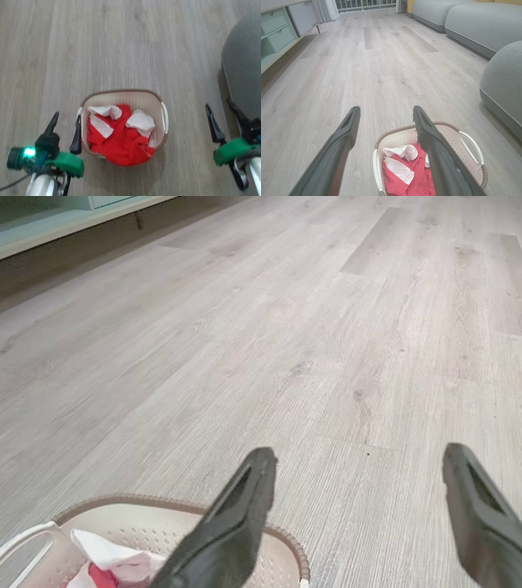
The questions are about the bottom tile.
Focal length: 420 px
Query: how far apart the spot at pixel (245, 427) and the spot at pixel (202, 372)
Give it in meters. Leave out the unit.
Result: 0.237
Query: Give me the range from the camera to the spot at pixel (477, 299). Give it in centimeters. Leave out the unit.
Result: 139.1
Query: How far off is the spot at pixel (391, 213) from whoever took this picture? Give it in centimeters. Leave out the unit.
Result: 246.9
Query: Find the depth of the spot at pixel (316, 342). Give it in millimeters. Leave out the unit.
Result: 1170
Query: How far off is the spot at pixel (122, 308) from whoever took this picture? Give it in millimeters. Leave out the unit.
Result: 1405
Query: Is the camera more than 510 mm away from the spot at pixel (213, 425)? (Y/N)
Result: Y
